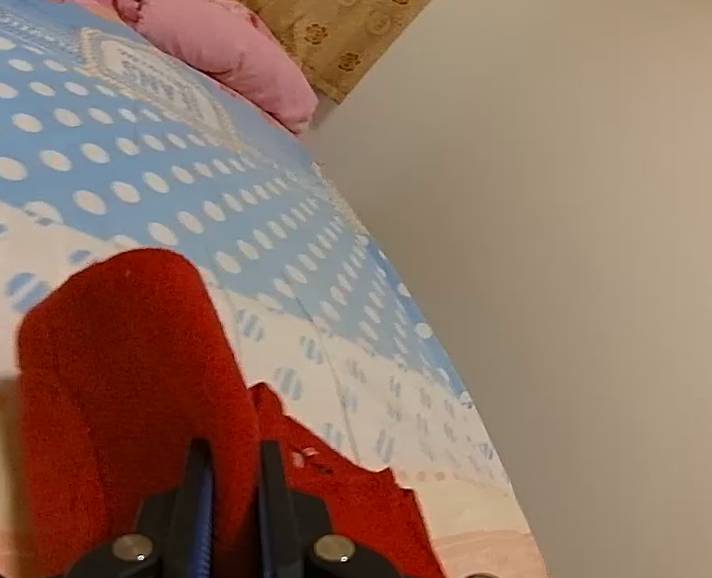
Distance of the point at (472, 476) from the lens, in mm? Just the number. 542
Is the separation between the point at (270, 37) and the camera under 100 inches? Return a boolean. True
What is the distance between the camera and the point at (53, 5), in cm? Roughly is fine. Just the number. 62
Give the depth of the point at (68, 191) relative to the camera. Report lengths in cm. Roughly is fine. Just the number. 32
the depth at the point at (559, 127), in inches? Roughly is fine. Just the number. 61
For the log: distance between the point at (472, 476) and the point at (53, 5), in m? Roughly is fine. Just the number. 0.95
